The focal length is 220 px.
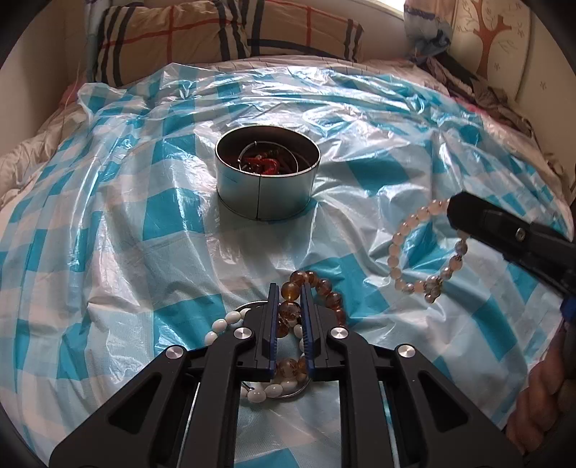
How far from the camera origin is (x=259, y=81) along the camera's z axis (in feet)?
1.602

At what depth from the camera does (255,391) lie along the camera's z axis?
0.098 metres

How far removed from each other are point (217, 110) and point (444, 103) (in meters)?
0.625

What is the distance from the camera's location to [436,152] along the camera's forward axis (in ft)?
0.852

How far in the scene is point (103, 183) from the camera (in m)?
0.193

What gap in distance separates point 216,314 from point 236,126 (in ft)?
0.826

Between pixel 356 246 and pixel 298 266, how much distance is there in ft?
0.180

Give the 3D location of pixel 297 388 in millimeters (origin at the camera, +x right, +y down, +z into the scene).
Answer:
(7, 87, 104)

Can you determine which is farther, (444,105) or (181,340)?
(444,105)

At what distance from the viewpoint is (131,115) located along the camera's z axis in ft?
1.236

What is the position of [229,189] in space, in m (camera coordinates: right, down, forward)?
(-0.049, -0.039, 0.185)

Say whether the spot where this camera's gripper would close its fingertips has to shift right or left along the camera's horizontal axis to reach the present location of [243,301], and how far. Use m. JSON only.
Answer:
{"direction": "left", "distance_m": 0.028}

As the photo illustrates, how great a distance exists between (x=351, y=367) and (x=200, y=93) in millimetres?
610

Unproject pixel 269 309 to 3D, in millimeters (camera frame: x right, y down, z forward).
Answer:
(-8, 35, 99)

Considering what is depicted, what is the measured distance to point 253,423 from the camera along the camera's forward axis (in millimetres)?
84

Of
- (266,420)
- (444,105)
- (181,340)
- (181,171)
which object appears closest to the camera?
(266,420)

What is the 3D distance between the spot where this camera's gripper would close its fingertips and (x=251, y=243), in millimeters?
61

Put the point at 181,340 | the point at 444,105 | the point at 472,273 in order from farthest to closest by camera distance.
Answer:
the point at 444,105, the point at 472,273, the point at 181,340

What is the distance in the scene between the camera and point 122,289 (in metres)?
0.131

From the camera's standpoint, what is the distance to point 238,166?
0.215 meters

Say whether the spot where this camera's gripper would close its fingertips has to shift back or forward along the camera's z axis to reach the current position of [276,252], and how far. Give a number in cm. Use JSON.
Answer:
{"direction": "forward", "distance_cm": 4.1}

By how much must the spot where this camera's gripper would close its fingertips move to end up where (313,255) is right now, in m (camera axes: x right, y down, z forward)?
(0.022, -0.019, 0.040)

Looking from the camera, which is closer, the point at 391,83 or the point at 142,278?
the point at 142,278

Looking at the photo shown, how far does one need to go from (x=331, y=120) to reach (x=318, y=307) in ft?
0.970

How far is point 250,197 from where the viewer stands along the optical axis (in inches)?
7.10

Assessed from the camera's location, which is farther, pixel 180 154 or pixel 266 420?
pixel 180 154

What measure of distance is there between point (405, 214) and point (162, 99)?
596 mm
